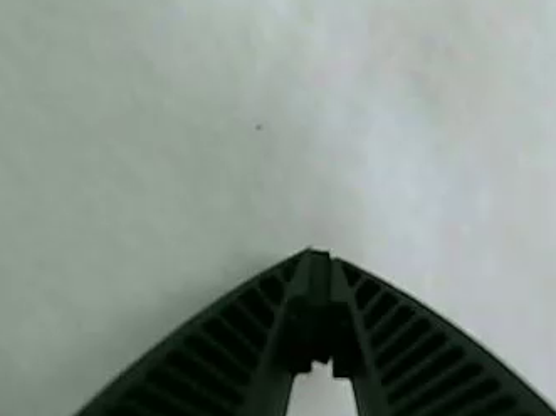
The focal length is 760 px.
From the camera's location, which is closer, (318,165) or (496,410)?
(496,410)

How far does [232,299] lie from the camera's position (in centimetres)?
11.6

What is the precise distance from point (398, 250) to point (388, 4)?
4.3 cm

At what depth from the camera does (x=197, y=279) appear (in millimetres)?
141

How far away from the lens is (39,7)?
141 millimetres

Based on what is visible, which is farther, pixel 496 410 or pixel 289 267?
pixel 289 267

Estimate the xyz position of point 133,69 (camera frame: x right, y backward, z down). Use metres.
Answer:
(-0.026, -0.139, -0.025)

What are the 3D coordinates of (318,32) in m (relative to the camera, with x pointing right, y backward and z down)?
(0.007, -0.131, -0.030)

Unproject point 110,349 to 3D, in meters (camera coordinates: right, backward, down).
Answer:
(-0.030, -0.146, 0.026)

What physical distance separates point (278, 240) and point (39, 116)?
49mm

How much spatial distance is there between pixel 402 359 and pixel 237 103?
0.057 metres

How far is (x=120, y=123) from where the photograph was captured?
14.0 cm

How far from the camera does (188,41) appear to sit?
0.136 meters

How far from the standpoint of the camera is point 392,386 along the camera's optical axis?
95 millimetres

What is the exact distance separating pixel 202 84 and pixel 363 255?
4.2 cm

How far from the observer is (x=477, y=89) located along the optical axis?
12.6cm

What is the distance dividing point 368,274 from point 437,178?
0.022 m

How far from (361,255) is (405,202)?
1.2 centimetres

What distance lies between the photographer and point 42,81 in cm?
14.3

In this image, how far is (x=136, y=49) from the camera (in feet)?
0.453

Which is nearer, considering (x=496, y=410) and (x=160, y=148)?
(x=496, y=410)
